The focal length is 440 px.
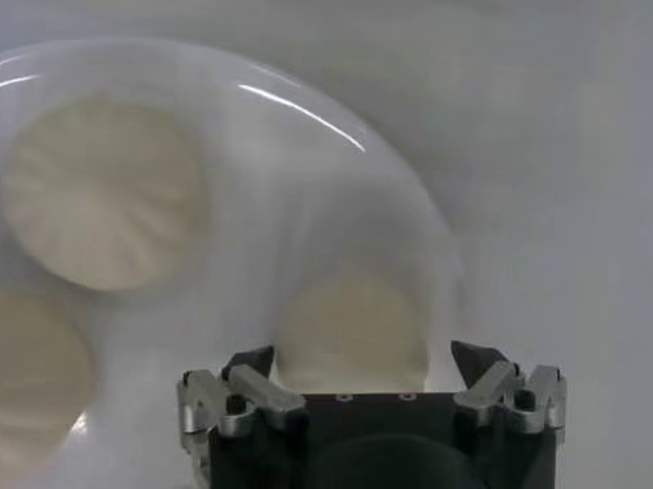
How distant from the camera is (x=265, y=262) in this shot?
228 millimetres

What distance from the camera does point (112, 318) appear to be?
0.21 meters

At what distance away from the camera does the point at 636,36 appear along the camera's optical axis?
0.992 feet

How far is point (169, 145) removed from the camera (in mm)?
206

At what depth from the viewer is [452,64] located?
0.870 feet

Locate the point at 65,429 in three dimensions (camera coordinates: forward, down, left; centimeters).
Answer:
(19.7, 8.3, 11.6)

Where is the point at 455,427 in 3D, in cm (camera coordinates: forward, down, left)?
(14.3, 6.1, -4.3)

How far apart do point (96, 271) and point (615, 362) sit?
32.0 cm

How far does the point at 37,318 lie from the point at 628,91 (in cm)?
38.1

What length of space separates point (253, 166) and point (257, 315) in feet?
0.25

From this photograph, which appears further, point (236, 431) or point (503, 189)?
point (503, 189)

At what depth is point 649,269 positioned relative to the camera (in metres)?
0.30

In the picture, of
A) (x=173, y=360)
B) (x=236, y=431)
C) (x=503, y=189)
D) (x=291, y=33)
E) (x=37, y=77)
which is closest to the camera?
(x=236, y=431)

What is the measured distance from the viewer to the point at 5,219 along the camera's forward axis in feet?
0.64

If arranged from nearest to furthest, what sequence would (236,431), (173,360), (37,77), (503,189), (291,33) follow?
(236,431), (37,77), (173,360), (291,33), (503,189)

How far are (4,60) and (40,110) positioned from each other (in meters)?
0.02

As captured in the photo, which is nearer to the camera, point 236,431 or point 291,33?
point 236,431

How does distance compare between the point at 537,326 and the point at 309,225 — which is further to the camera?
the point at 537,326

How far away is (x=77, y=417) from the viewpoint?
202mm

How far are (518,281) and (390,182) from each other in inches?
4.36

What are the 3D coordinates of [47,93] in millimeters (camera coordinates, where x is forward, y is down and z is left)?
(191, -64, 119)

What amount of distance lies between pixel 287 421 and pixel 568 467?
0.761ft

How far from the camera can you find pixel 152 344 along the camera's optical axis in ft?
0.71
